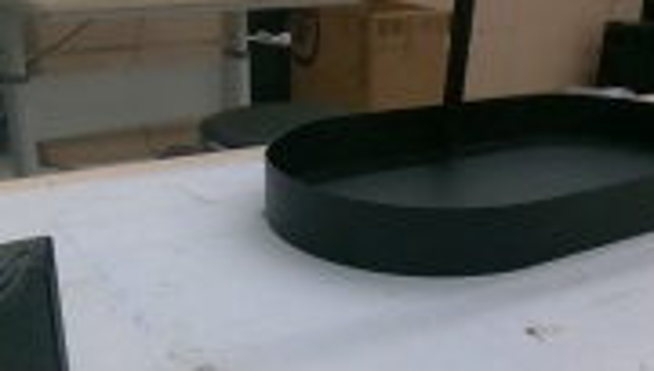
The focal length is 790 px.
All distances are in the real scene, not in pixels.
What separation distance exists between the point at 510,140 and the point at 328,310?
26.2cm

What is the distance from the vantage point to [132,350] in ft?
0.86

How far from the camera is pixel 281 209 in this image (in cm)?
34.7

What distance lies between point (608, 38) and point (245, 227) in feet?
10.92

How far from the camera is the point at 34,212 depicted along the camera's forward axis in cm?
38.4

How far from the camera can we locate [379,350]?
0.26 metres

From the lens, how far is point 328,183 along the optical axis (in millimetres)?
428

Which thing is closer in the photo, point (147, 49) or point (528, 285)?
point (528, 285)

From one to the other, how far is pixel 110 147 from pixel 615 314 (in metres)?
2.08

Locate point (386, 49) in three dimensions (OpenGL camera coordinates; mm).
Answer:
(175, 391, -2297)

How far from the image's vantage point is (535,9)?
3256mm

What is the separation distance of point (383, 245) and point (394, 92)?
206.2 cm

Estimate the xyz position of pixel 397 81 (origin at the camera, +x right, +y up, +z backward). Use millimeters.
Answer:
(211, 304, -2350)

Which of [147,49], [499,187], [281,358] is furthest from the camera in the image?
[147,49]

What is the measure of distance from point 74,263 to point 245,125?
1.02 meters

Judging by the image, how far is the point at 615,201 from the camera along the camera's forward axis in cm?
34.9

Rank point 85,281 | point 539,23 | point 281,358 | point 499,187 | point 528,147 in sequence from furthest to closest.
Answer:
point 539,23 → point 528,147 → point 499,187 → point 85,281 → point 281,358

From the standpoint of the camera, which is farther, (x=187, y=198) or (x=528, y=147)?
(x=528, y=147)

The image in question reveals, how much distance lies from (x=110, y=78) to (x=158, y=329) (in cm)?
169.9

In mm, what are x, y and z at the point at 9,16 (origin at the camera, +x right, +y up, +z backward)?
(-656, 348, -1680)

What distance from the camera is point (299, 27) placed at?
251.9 centimetres

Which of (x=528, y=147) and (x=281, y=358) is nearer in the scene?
(x=281, y=358)

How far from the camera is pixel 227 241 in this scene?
35.1cm
